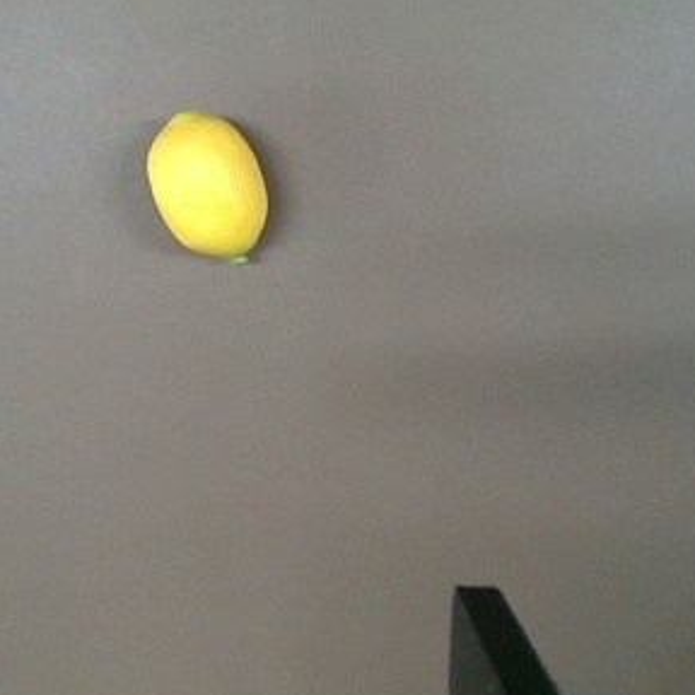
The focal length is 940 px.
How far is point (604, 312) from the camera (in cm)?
57.5
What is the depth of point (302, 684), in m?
0.61
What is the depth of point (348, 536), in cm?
60.1
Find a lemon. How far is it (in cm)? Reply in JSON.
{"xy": [206, 172], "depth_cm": 52.3}
